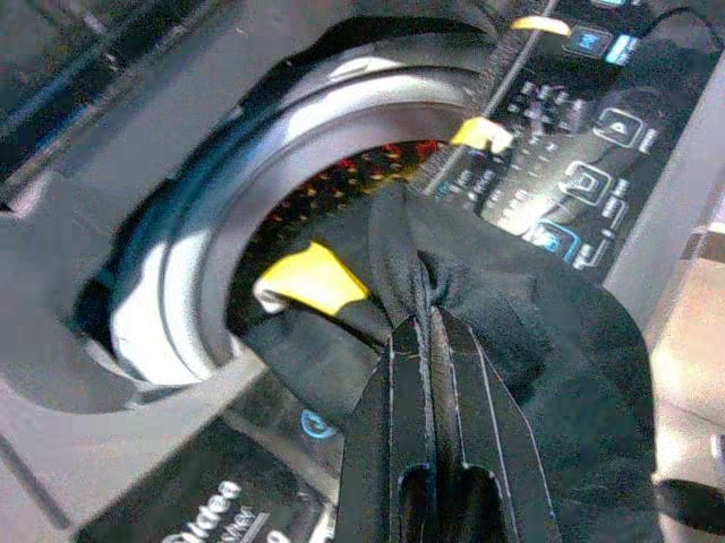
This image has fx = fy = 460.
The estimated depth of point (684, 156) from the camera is 193 mm.
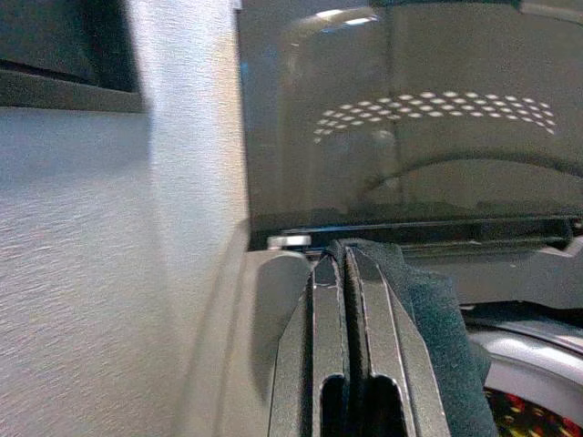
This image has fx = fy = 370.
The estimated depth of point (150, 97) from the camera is 512 mm.
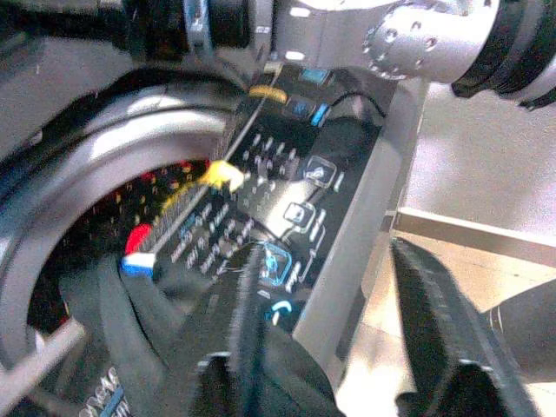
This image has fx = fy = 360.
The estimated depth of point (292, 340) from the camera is 118 mm.
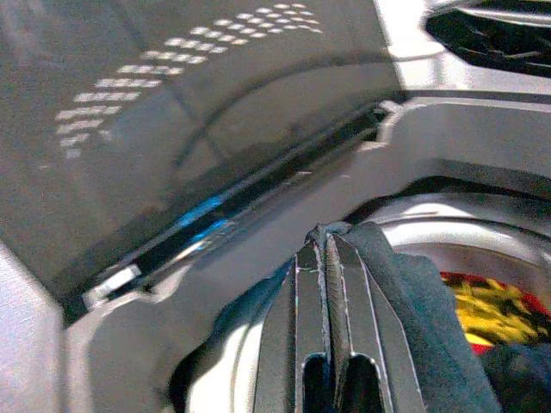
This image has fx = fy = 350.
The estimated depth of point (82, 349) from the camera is 253 mm.
